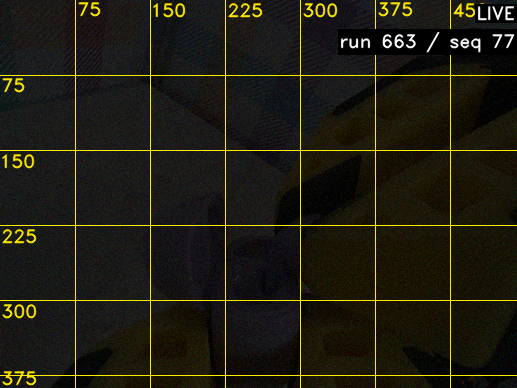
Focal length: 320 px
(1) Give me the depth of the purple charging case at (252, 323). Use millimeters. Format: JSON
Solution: {"answer_mm": 63}
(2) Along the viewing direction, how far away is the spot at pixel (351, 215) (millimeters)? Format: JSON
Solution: {"answer_mm": 63}
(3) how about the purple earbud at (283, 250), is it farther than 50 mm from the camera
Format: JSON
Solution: {"answer": true}
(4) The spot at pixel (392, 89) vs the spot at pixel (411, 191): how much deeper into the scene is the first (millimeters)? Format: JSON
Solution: {"answer_mm": 27}
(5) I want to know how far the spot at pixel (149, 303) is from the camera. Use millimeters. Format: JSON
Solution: {"answer_mm": 362}
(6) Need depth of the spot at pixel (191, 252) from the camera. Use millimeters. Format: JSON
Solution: {"answer_mm": 69}
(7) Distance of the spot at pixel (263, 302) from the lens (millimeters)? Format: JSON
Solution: {"answer_mm": 72}
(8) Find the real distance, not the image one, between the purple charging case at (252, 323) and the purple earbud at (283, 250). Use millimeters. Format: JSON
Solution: {"answer_mm": 17}
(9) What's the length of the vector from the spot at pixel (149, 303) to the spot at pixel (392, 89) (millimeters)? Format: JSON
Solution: {"answer_mm": 352}
